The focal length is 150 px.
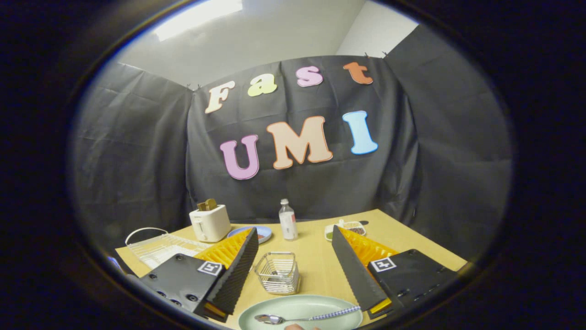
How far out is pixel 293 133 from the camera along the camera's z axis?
0.91 meters

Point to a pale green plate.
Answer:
[302, 311]

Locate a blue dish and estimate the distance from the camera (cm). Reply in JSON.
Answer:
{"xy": [261, 233], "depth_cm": 62.2}

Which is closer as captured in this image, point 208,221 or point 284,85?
point 208,221

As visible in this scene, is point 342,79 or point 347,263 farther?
point 342,79

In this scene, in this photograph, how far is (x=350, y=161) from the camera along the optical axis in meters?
0.87

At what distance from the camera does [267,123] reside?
0.92m

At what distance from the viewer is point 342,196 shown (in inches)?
34.28

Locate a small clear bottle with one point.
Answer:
(287, 220)

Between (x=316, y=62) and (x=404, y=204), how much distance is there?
1.34m

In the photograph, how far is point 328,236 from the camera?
51.2cm

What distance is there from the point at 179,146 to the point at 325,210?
1.20 m

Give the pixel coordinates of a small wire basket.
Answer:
(277, 272)

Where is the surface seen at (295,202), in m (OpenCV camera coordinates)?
(-0.008, 0.226, 0.926)

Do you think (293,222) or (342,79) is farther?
(342,79)

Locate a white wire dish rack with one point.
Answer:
(160, 247)

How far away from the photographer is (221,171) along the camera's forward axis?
0.96m

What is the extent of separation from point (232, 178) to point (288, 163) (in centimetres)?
40.4

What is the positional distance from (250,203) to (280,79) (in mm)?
1036

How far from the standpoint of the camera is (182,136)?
92.1 cm

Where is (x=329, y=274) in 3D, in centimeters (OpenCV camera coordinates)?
(8.6, 30.6, 29.2)

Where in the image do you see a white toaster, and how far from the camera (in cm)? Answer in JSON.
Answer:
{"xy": [209, 222], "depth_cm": 51.8}

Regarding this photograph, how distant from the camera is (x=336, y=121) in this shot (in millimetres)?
880
